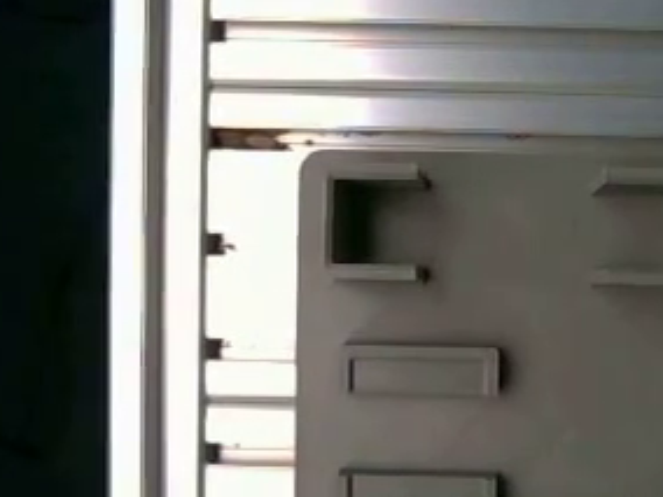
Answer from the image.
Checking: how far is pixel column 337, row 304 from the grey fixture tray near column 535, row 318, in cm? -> 7cm
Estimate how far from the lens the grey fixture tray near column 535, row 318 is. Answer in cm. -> 33cm
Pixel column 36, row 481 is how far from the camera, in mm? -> 1253mm
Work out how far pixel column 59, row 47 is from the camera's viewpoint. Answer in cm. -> 125cm
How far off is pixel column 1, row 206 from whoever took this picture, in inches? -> 50in
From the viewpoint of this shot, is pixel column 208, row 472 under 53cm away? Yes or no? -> yes
